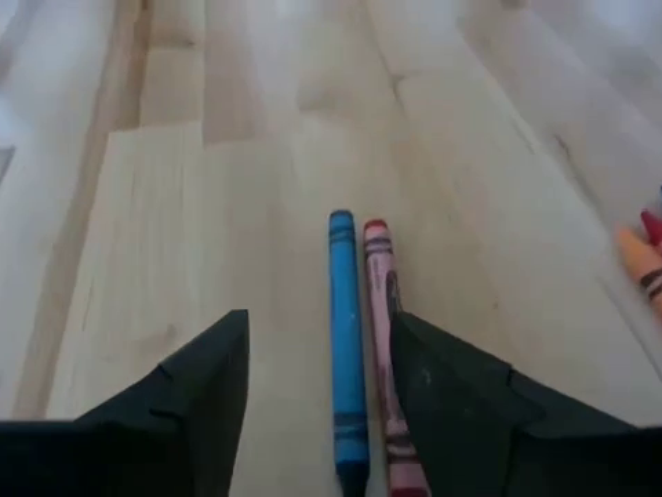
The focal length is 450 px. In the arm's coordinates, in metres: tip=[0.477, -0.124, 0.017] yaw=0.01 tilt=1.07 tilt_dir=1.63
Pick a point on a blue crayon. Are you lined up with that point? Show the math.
Blue crayon: at (349, 388)
Spot straight below the gripper: (323, 368)
Gap right in the picture ≈ 0.007 m
Gap up in the picture ≈ -0.009 m
Picture right, in the arm's axes = (cos(yaw), sin(yaw)) = (cos(0.01), sin(0.01)) = (1.000, 0.010)
Picture up, in the arm's axes = (-sin(yaw), cos(yaw)) = (-0.010, 1.000)
Move = gap right · picture right + gap up · picture up = 0.007 · (1.000, 0.010) + (-0.009) · (-0.010, 1.000) = (0.007, -0.009) m
Target = tip + move = (0.477, -0.124) + (0.007, -0.009) = (0.484, -0.133) m
Length of the move = √(0.007² + (-0.009)²) = 0.011 m
Lined up (within 0.02 m)? 0.011 < 0.02, so yes
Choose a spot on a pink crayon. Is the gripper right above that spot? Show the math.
Pink crayon: at (402, 468)
Spot straight below the gripper: (323, 368)
Gap right in the picture ≈ 0.017 m
Gap up in the picture ≈ -0.028 m
Picture right, in the arm's axes = (cos(yaw), sin(yaw)) = (cos(0.01), sin(0.01)) = (1.000, 0.010)
Picture up, in the arm's axes = (-sin(yaw), cos(yaw)) = (-0.010, 1.000)
Move = gap right · picture right + gap up · picture up = 0.017 · (1.000, 0.010) + (-0.028) · (-0.010, 1.000) = (0.017, -0.028) m
Target = tip + move = (0.477, -0.124) + (0.017, -0.028) = (0.494, -0.152) m
Length of the move = √(0.017² + (-0.028)²) = 0.033 m
Lined up (within 0.02 m)? 0.033 ≥ 0.02, so no
